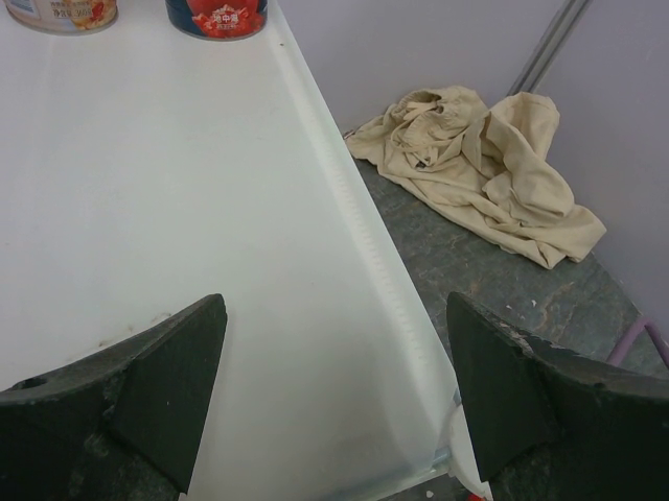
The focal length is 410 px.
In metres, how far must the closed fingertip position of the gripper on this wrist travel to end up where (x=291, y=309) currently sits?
0.030

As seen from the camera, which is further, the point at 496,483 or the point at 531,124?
the point at 531,124

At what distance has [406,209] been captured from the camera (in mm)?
669

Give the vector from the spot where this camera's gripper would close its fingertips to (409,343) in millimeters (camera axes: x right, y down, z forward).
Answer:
(31, 20, 21)

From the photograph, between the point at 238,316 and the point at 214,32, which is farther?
the point at 214,32

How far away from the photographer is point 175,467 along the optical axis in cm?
10.2

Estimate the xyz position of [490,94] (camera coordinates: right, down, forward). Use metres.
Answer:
(0.301, -0.313, 0.816)

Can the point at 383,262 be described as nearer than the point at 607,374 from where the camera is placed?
No

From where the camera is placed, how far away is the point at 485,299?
1.949 ft

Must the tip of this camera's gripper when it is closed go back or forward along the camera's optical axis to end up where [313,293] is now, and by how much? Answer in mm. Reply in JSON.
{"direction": "forward", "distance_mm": 29}

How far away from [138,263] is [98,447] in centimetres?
11.4

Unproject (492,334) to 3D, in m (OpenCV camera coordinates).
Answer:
(0.039, 0.022, 0.103)

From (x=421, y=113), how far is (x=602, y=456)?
2.268 feet

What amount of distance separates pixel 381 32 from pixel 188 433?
0.628 m

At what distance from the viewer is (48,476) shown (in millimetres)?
61

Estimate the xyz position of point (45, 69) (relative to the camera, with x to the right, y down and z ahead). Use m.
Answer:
(-0.171, -0.105, 0.234)

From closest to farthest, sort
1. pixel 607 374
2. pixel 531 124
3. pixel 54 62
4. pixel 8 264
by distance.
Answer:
pixel 607 374 < pixel 8 264 < pixel 54 62 < pixel 531 124

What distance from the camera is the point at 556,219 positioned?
63.2cm

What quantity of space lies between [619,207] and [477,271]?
0.309 meters

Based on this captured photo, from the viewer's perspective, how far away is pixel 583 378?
0.074 meters

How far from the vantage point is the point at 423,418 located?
0.504 ft

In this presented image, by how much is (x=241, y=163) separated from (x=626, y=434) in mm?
200

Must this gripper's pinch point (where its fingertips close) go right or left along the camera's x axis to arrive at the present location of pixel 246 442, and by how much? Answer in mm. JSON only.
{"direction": "left", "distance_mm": 31}

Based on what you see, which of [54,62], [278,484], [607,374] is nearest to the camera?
[607,374]

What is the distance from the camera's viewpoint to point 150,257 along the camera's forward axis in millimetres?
175

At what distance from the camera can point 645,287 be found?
686 millimetres

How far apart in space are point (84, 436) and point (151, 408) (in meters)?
0.024
